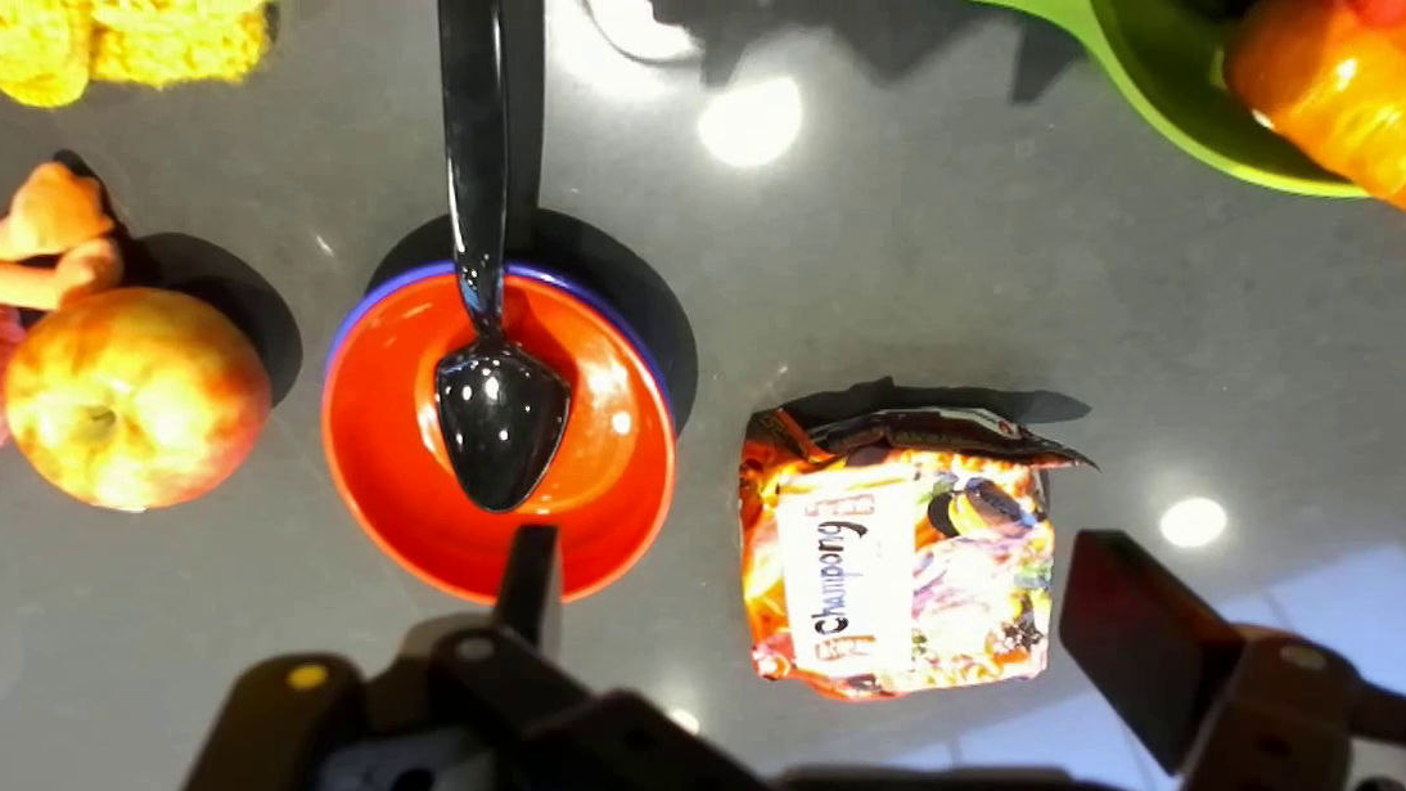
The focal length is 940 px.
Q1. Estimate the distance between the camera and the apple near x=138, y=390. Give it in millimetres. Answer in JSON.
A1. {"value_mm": 333}

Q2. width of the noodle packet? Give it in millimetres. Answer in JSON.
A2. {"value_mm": 127}

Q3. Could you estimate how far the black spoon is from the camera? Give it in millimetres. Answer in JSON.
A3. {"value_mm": 367}

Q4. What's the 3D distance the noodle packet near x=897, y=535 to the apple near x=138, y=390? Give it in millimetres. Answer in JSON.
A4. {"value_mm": 292}

